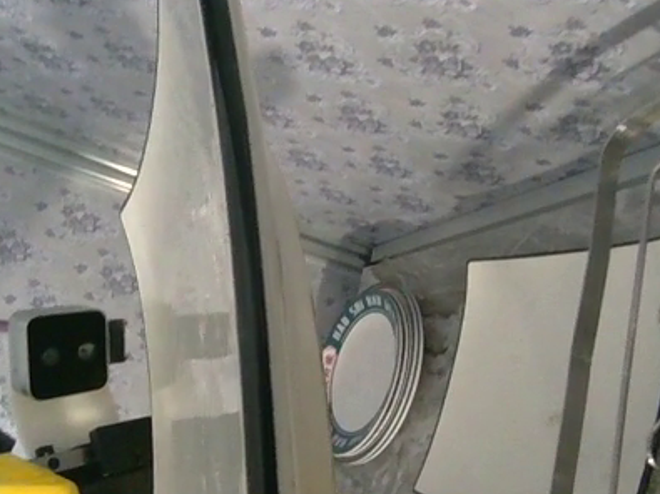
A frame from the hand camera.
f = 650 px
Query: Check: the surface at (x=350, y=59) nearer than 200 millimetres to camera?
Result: no
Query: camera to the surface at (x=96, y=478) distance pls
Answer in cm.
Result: 29.4 centimetres
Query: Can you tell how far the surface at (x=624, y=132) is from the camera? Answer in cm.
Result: 36.0 centimetres
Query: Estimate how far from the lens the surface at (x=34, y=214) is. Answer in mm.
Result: 747 millimetres
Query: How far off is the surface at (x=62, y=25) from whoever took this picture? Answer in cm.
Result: 52.3 centimetres
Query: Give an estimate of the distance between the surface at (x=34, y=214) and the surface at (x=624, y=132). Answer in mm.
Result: 634 millimetres
